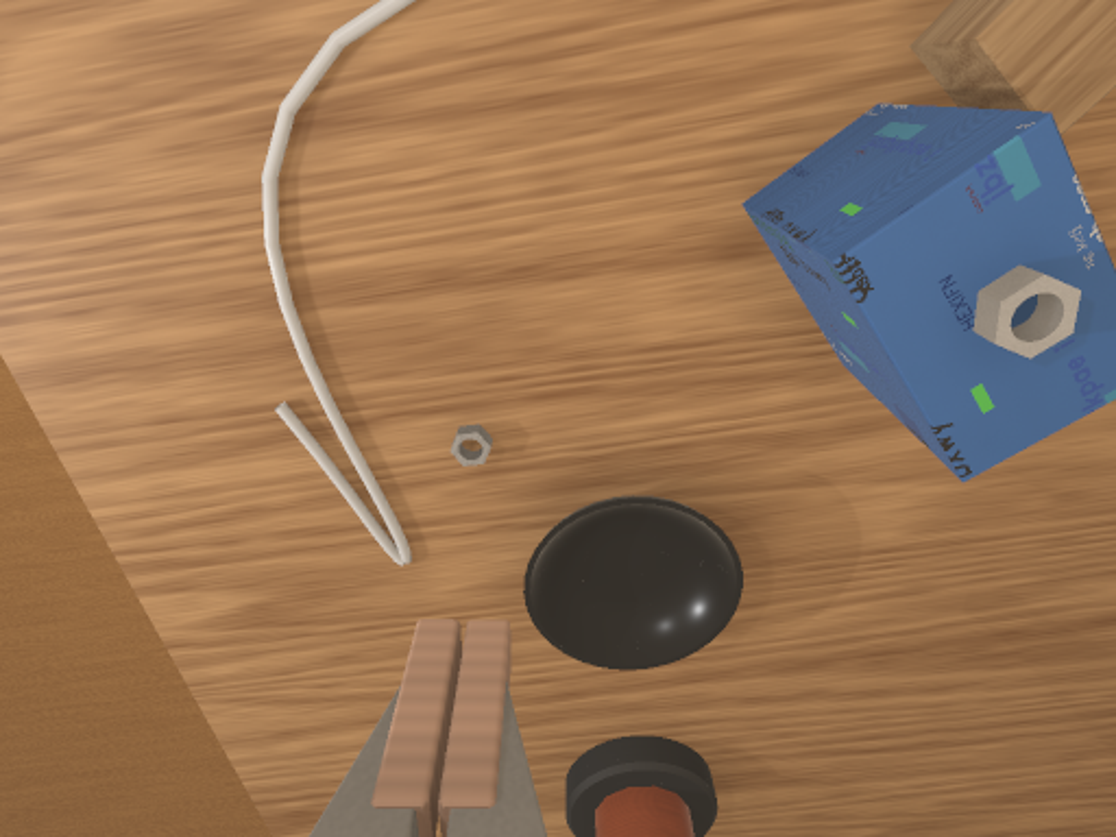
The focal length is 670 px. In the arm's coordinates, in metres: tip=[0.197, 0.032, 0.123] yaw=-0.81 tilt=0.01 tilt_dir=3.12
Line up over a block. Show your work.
Block: pixel (1023, 55)
Going straight down, the gripper lands at: (526, 276)
Error right in the image: about 0.149 m
Error up in the image: about 0.079 m
Image right, in the arm's axes = (cos(yaw), sin(yaw)) = (cos(-0.81), sin(-0.81)) = (0.689, -0.724)
Image up, in the arm's axes = (-sin(yaw), cos(yaw)) = (0.724, 0.689)
Move = error right * image right + error up * image up = 0.149 * (0.689, -0.724) + 0.079 * (0.724, 0.689) = (0.160, -0.053) m
Target = tip + move = (0.197, 0.032) + (0.160, -0.053) = (0.357, -0.021) m
Length of the move = sqrt(0.160^2 + (-0.053)^2) = 0.169 m
Lined up before moving (within 0.02 m)? 0.169 >= 0.02, so no
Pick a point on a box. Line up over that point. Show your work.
Box: pixel (927, 262)
Going straight down, the gripper lands at: (526, 276)
Error right in the image: about 0.107 m
Error up in the image: about 0.030 m
Image right, in the arm's axes = (cos(yaw), sin(yaw)) = (cos(-0.81), sin(-0.81)) = (0.689, -0.724)
Image up, in the arm's axes = (-sin(yaw), cos(yaw)) = (0.724, 0.689)
Move = error right * image right + error up * image up = 0.107 * (0.689, -0.724) + 0.030 * (0.724, 0.689) = (0.095, -0.057) m
Target = tip + move = (0.197, 0.032) + (0.095, -0.057) = (0.292, -0.025) m
Length of the move = sqrt(0.095^2 + (-0.057)^2) = 0.111 m
Lined up before moving (within 0.02 m)? 0.111 >= 0.02, so no
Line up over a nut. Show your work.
Nut: pixel (467, 454)
Going straight down, the gripper lands at: (526, 276)
Error right in the image: about -0.027 m
Error up in the image: about -0.081 m
Image right, in the arm's axes = (cos(yaw), sin(yaw)) = (cos(-0.81), sin(-0.81)) = (0.689, -0.724)
Image up, in the arm's axes = (-sin(yaw), cos(yaw)) = (0.724, 0.689)
Move = error right * image right + error up * image up = -0.027 * (0.689, -0.724) + (-0.081) * (0.724, 0.689) = (-0.077, -0.036) m
Target = tip + move = (0.197, 0.032) + (-0.077, -0.036) = (0.120, -0.004) m
Length of the move = sqrt((-0.077)^2 + (-0.036)^2) = 0.085 m
Lined up before moving (within 0.02 m)? 0.085 >= 0.02, so no
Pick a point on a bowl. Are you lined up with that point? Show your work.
Bowl: pixel (633, 583)
Going straight down, the gripper lands at: (526, 276)
Error right in the image: about 0.053 m
Error up in the image: about -0.154 m
Image right, in the arm's axes = (cos(yaw), sin(yaw)) = (cos(-0.81), sin(-0.81)) = (0.689, -0.724)
Image up, in the arm's axes = (-sin(yaw), cos(yaw)) = (0.724, 0.689)
Move = error right * image right + error up * image up = 0.053 * (0.689, -0.724) + (-0.154) * (0.724, 0.689) = (-0.075, -0.144) m
Target = tip + move = (0.197, 0.032) + (-0.075, -0.144) = (0.122, -0.112) m
Length of the move = sqrt((-0.075)^2 + (-0.144)^2) = 0.162 m
Lined up (within 0.02 m)? 0.162 >= 0.02, so no
